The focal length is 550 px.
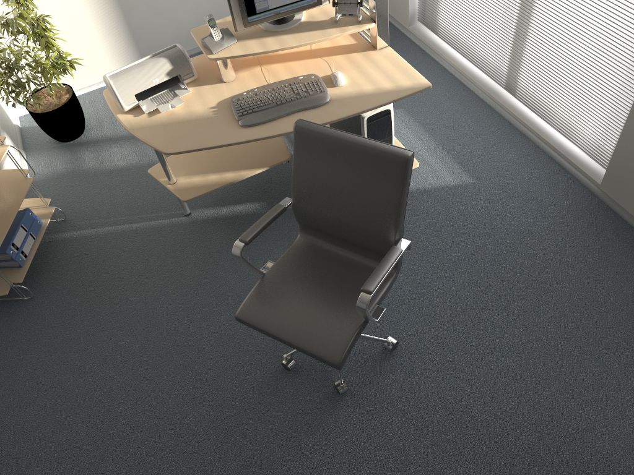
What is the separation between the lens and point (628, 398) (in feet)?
7.67

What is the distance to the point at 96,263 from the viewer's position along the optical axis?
317 cm

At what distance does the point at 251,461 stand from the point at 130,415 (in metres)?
0.64

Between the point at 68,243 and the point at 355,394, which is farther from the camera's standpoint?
the point at 68,243

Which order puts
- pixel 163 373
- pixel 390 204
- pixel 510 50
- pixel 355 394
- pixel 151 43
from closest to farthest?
1. pixel 390 204
2. pixel 355 394
3. pixel 163 373
4. pixel 510 50
5. pixel 151 43

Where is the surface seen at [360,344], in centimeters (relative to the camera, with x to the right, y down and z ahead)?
(21, 52, 264)

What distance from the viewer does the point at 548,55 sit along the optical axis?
3.07 metres

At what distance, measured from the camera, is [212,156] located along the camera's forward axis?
3.21 metres

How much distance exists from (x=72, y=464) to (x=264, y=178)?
6.14 ft

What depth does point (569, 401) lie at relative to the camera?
92.8 inches

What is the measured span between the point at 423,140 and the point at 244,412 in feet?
6.57

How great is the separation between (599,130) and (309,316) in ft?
6.47

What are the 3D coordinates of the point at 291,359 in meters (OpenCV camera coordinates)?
(-0.12, 0.57, 2.58)

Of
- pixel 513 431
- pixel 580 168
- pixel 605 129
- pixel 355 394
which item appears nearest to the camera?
pixel 513 431

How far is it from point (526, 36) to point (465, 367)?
6.41ft

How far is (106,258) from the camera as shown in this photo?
10.4 feet

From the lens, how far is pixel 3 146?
2.92m

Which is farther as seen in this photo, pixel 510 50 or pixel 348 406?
pixel 510 50

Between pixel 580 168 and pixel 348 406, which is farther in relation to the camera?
pixel 580 168

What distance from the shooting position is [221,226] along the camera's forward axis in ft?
10.6

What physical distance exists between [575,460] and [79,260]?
2725mm

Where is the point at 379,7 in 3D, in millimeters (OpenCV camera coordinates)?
(309, -1146, 2728)

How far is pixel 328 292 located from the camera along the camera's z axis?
7.28 ft
